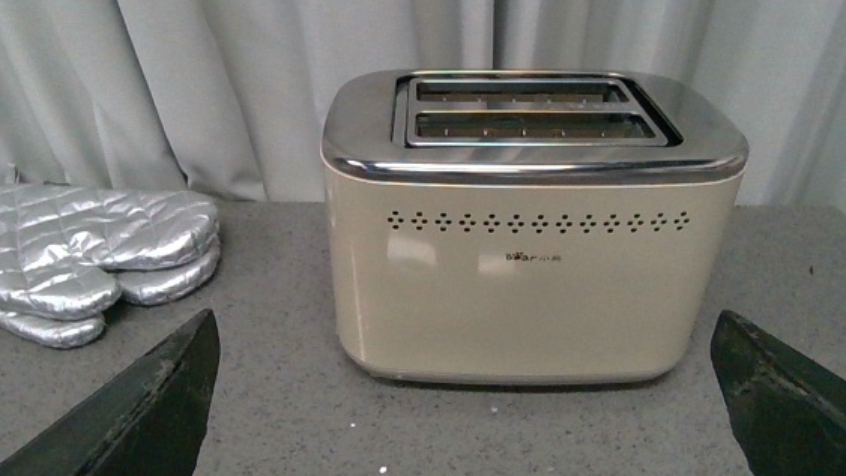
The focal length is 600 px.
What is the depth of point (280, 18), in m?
0.56
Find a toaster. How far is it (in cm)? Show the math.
Pixel: (532, 231)
Edge pixels: (329, 227), (726, 227)
Apparent span = 726 - 329 = 397 px
Actual span ≈ 23.1 cm
Depth = focal length * actual span / apparent span = 600 * 23.1 / 397 = 34.9 cm
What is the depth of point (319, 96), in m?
0.56
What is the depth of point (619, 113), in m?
0.37
